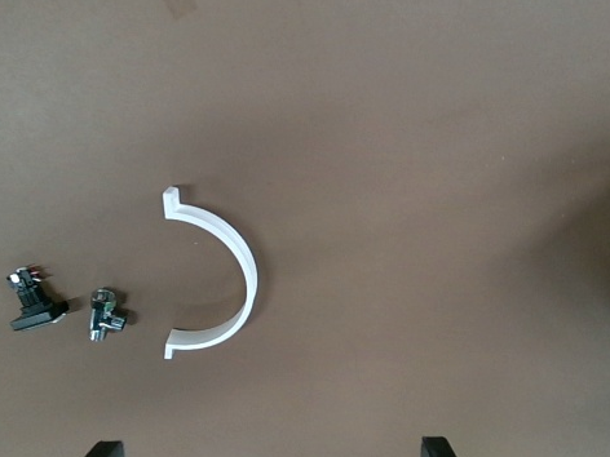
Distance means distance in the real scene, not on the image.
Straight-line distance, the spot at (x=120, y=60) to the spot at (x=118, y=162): 3.7 inches.
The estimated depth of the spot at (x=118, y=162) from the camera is 18.9 inches.
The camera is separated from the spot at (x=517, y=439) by 23.5 inches.
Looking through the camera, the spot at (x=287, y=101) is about 17.7 inches away.
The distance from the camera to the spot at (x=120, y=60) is 17.5 inches.
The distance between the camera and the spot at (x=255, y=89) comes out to 17.6 inches.
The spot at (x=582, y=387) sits 22.0 inches from the camera.
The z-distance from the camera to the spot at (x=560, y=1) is 16.0 inches.
